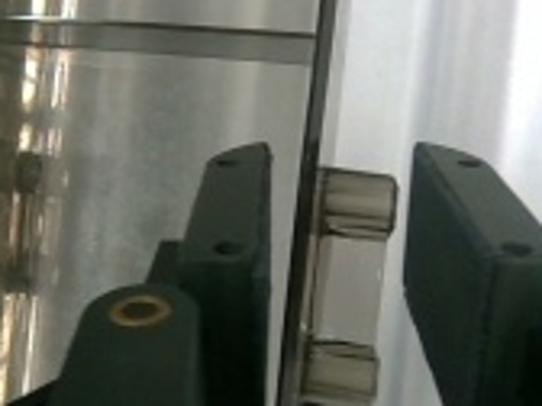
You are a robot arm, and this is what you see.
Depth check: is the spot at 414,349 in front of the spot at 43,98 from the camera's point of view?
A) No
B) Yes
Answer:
B)
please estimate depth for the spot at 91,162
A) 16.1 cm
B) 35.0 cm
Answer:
A)
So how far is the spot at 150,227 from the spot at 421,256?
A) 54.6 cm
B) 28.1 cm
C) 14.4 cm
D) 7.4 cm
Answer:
D)
